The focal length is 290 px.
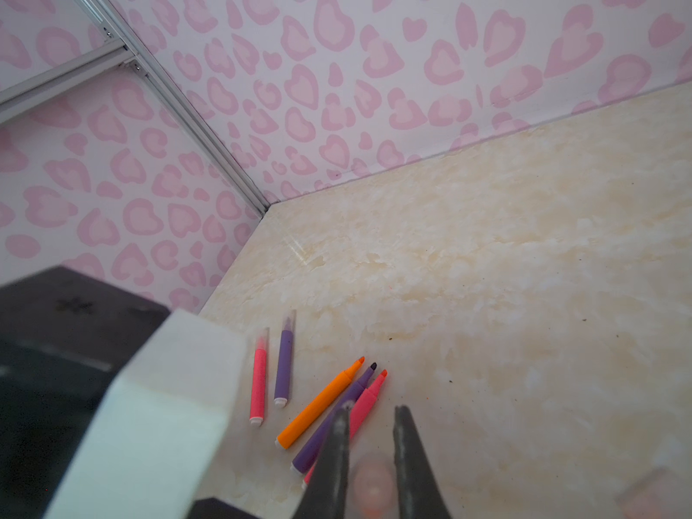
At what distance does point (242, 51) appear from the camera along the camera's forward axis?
22.25 inches

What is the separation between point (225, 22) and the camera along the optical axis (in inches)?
21.23

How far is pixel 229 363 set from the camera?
67 mm

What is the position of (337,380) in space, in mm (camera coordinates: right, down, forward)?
(-8, 125, 320)

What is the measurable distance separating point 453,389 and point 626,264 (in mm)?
193

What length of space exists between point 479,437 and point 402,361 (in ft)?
0.323

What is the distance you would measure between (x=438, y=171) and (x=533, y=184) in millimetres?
164

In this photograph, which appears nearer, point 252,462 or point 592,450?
point 592,450

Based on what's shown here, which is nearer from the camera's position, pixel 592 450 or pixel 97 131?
pixel 592 450

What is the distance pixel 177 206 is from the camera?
0.681 m

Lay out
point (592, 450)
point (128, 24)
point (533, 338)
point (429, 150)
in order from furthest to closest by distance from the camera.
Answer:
1. point (128, 24)
2. point (429, 150)
3. point (533, 338)
4. point (592, 450)

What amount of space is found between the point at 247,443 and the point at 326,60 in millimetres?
566

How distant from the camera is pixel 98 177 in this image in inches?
22.70

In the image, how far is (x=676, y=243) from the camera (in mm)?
237

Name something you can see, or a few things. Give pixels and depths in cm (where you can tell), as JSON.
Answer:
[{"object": "beige table", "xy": [540, 269], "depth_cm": 28.9}, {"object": "capped purple pen", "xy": [285, 364], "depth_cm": 38.0}, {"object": "bare orange pen", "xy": [321, 403], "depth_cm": 31.5}, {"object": "clear cap", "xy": [373, 487]}, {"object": "bare purple pen", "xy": [354, 392], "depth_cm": 30.1}, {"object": "capped pink pen", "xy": [259, 386], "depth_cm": 37.9}]

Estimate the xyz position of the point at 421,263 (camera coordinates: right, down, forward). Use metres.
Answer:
(0.102, 0.005, 0.383)

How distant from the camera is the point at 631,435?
0.598 ft

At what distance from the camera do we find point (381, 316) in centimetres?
36.0
